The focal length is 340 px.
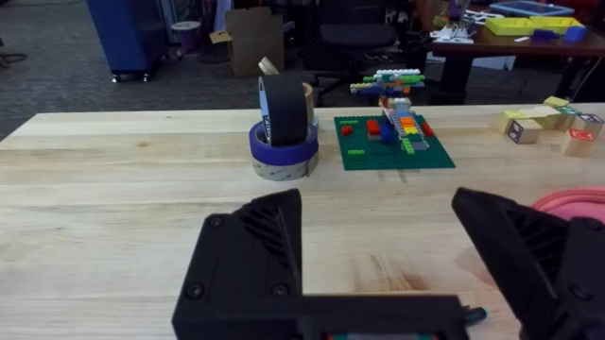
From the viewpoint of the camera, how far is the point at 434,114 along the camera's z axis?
636 mm

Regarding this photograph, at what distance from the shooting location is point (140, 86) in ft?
10.090

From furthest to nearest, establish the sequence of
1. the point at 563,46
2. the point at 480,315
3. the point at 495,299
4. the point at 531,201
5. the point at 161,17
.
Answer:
the point at 161,17, the point at 563,46, the point at 531,201, the point at 495,299, the point at 480,315

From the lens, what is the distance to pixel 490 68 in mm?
2984

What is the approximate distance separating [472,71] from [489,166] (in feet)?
9.250

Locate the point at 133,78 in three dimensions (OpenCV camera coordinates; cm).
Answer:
(-154.6, -88.2, 320.5)

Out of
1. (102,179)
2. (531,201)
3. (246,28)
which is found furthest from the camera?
(246,28)

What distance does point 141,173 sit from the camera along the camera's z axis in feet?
1.643

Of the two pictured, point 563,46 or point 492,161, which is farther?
point 563,46

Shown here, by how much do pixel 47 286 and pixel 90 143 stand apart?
0.967 feet

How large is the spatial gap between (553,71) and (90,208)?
3.573m

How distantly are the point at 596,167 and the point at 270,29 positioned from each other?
282.5 cm

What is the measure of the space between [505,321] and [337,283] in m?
0.154

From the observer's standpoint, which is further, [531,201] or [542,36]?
[542,36]

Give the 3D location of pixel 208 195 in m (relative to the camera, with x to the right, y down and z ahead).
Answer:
(-0.121, 0.030, 0.457)

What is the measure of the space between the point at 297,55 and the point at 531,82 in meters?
2.062

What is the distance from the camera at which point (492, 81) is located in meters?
2.736

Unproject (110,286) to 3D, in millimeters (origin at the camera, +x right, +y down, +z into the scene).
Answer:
(-191, 114, 346)

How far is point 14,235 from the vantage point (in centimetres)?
40.3

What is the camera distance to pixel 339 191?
0.461 metres

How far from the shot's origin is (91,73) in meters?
3.357

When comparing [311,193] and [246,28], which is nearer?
[311,193]

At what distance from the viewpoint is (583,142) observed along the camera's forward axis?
0.503 m
